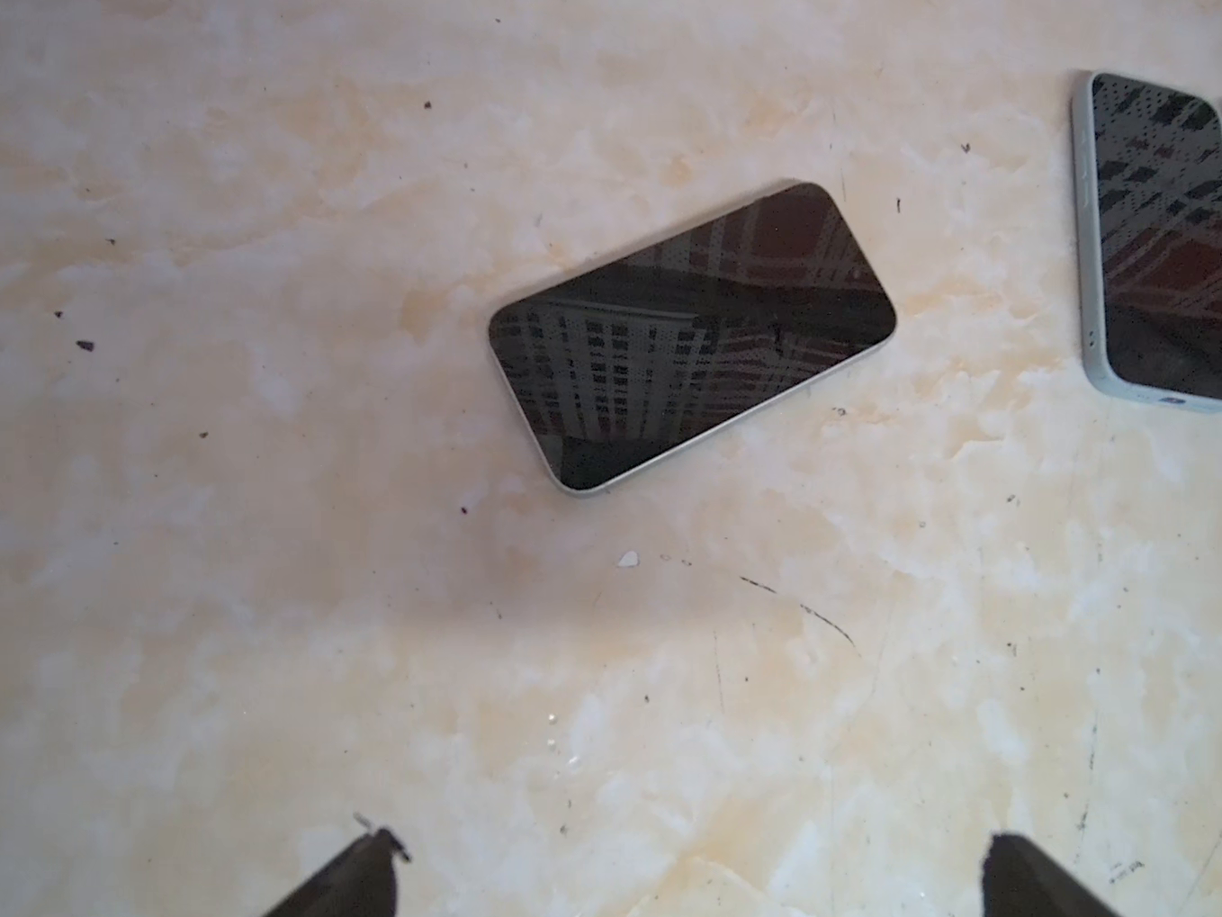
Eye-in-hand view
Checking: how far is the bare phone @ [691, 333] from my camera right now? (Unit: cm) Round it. Approximately 22 centimeters.
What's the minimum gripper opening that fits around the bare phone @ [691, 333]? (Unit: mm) I'd say 70 millimeters.
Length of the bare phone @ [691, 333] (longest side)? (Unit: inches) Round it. Maybe 6 inches.
